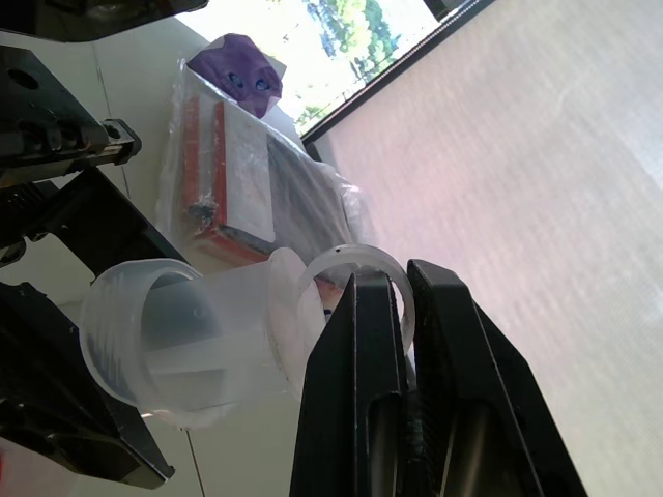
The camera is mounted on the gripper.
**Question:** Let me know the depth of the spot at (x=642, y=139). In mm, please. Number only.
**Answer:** 592

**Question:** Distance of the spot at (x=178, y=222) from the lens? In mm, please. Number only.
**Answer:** 348

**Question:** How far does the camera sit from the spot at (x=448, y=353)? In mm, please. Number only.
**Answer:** 64

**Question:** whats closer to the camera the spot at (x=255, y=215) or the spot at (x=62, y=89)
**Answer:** spot at (x=62, y=89)

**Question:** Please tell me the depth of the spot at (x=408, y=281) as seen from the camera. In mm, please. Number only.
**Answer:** 92

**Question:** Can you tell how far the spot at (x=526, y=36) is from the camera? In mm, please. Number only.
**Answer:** 691

